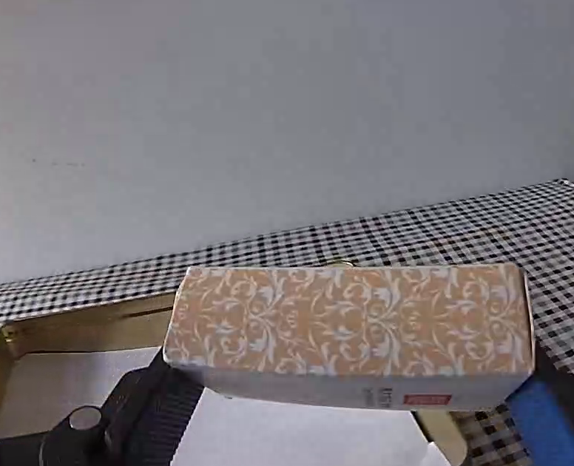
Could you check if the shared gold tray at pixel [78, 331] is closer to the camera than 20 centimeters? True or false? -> false
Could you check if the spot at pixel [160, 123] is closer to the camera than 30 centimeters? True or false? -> false
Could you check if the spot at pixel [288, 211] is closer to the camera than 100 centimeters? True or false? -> true
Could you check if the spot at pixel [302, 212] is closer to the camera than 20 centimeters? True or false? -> false
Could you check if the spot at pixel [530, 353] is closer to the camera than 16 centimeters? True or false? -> true
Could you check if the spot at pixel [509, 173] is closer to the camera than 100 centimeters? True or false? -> true
